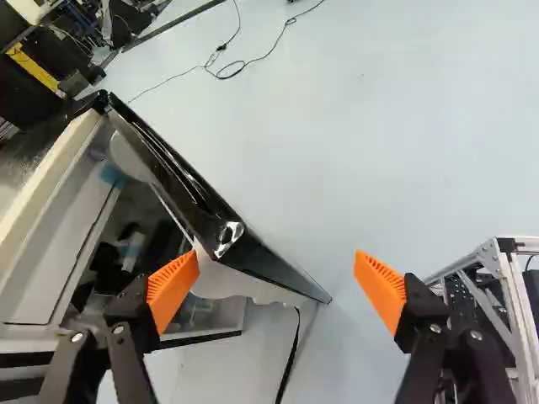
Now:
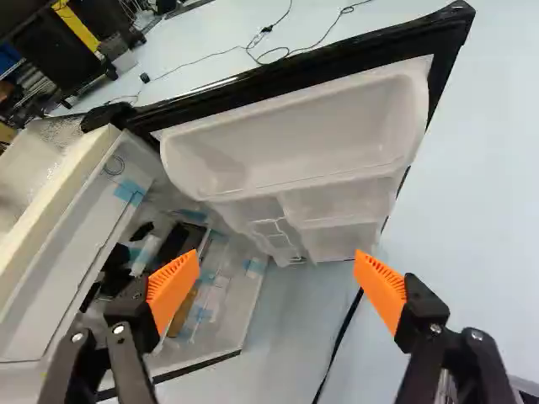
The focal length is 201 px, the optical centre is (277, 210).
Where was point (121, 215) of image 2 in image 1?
[106, 200]
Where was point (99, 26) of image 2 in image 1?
[58, 66]
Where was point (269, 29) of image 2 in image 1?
[224, 47]
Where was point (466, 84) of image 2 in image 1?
[399, 66]
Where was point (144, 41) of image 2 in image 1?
[104, 75]
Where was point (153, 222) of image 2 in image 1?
[138, 222]
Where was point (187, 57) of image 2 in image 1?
[149, 83]
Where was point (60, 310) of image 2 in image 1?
[62, 278]
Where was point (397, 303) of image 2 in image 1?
on the gripper
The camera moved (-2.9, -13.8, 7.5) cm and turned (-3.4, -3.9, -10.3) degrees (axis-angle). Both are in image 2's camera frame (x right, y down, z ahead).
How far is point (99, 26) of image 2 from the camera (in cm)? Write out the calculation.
Same point in image 1: (58, 66)
Lens distortion: too large to triangulate
Estimated depth: about 291.6 cm
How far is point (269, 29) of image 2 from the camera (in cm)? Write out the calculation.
Same point in image 1: (224, 47)
Lens distortion: small
Without the rotation = (224, 47) rotated by (3.4, 3.9, 10.3) degrees = (268, 22)
Disparity in y = 22 - 29 = -7 px, too small to triangulate
Estimated depth: about 213.3 cm
